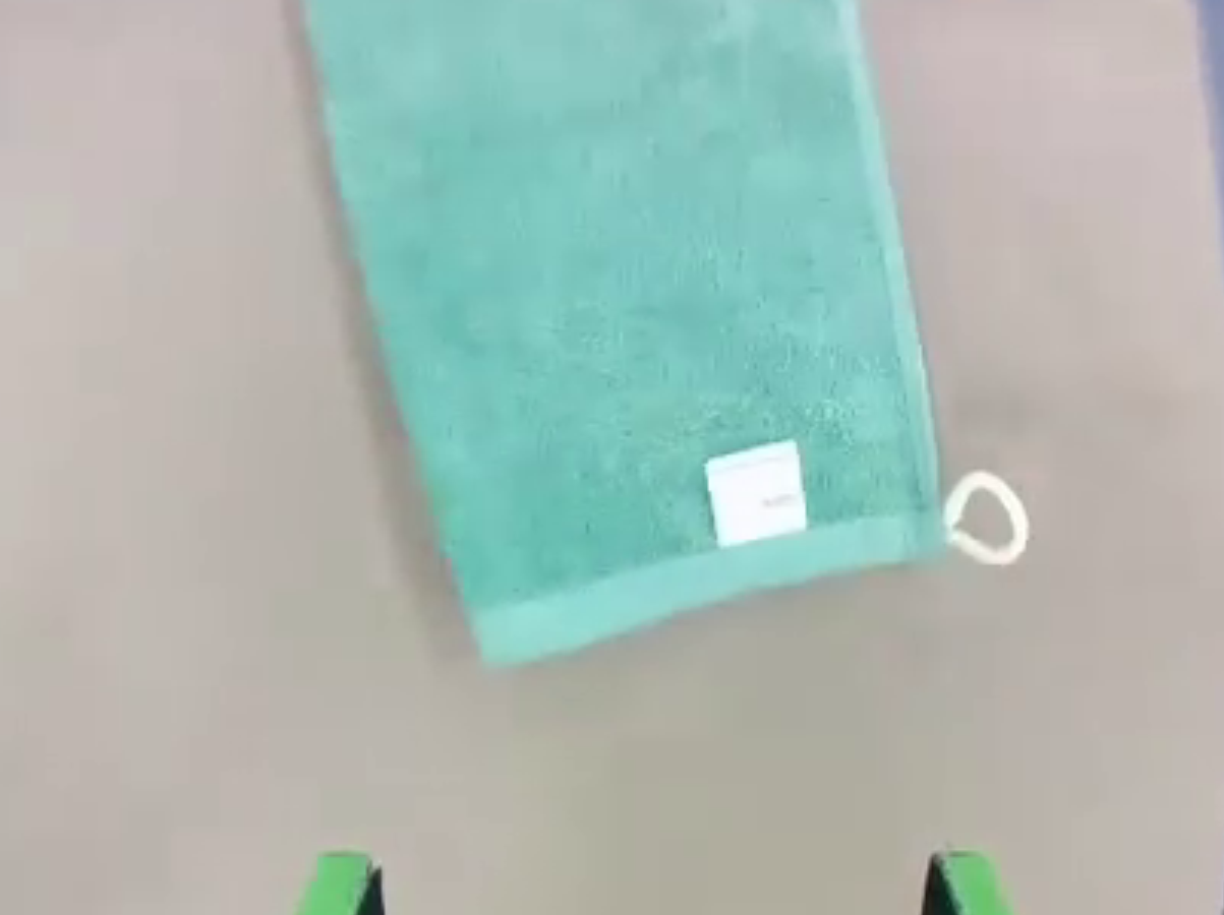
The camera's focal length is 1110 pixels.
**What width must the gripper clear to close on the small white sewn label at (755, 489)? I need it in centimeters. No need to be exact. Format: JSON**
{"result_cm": 3}

